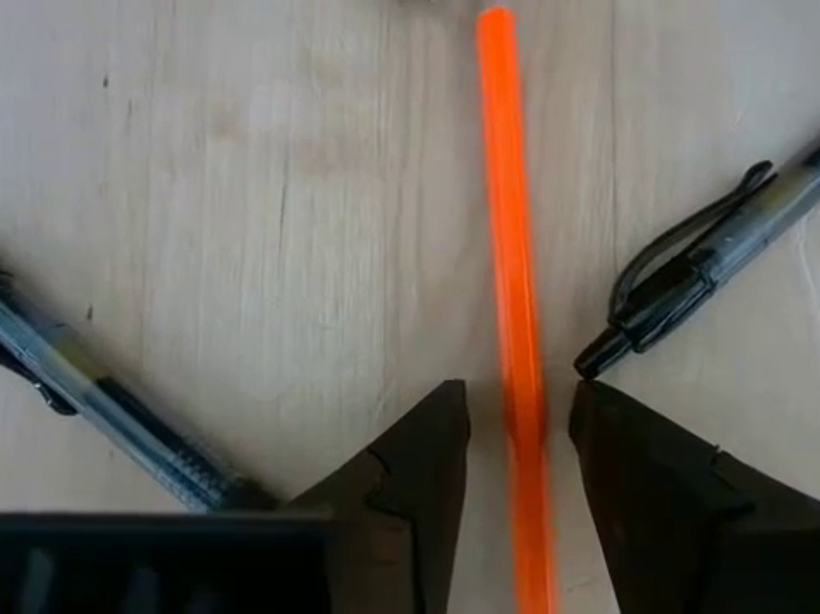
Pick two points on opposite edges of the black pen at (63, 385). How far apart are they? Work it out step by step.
Real size ≈ 1.2 cm
Edge pixels: (48, 403), (90, 353)
Apparent size = √((90 − 48)² + (403 − 353)²) = 65 px
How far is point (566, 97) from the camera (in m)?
0.099
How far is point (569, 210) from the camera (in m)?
0.099
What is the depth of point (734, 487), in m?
0.064
